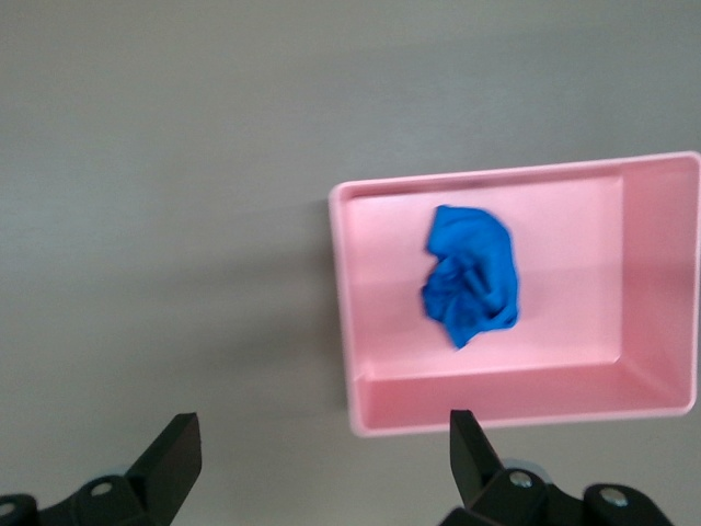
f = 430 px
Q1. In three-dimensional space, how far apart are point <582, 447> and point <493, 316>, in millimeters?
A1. 227 mm

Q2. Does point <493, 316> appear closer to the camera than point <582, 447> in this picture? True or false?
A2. True

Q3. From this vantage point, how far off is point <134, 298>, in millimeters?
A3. 492 mm

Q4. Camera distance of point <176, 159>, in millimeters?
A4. 462 mm

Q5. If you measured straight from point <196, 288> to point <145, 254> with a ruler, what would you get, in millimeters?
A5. 70 mm

